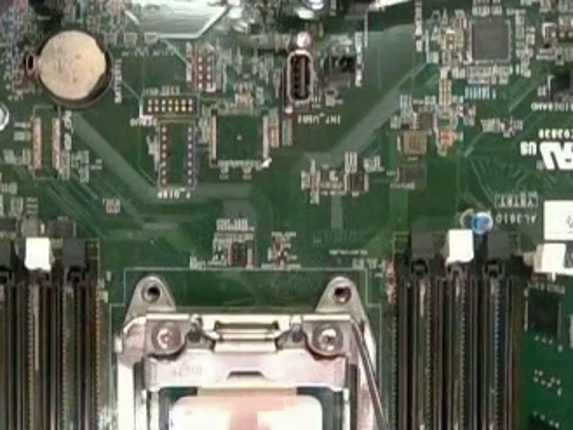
The spot at pixel x=296, y=378 is how far from the cover seen at x=242, y=343?
[A] 3.9cm
[B] 0.8cm
[C] 8.4cm
[D] 1.8cm

D

Range to the cover seen at x=242, y=343?
[A] 10.1cm
[B] 19.7cm
[C] 38.4cm

B

How far is the spot at pixel x=303, y=208 from where the picture was taken?
[A] 11.2cm
[B] 3.4cm
[C] 6.1cm
[D] 20.5cm

D

Estimate the distance from the camera to the spot at pixel x=296, y=378.
[A] 19.7cm
[B] 37.9cm
[C] 72.7cm
[D] 139.6cm

A

How far into the scene is the spot at pixel x=154, y=208, counting from the camera?
[A] 12.2cm
[B] 20.1cm

B

Can you tell if the spot at pixel x=67, y=201 is more than 10cm away from the camera?
[A] No
[B] Yes

B

